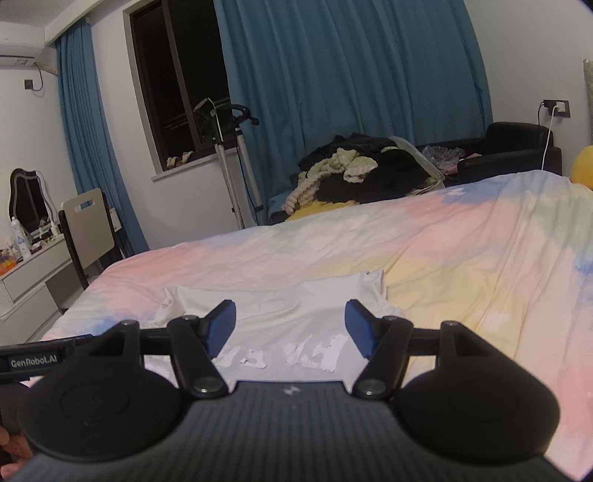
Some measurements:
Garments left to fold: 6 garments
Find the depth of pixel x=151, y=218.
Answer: ~1.87 meters.
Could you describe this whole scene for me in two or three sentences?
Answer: This is a bedroom with a pastel, multicoloured cover on the bed and a white piece of fabric lying on it in front of an open gripper. Behind the bed are a heap of clothes, a black padded seat and long blue curtains beside a dark window. On the left, a chair stands by a white dressing table with a mirror.
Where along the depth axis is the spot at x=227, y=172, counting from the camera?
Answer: ~1.33 meters.
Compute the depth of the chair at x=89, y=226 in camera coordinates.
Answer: ~1.12 meters.
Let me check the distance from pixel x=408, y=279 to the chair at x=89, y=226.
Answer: ~1.39 meters.
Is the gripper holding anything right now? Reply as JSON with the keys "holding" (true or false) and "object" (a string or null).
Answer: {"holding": false, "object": null}
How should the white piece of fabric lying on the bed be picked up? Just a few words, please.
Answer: Pinch an edge and lift gently.
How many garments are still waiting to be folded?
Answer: There are 6 garments left to fold.
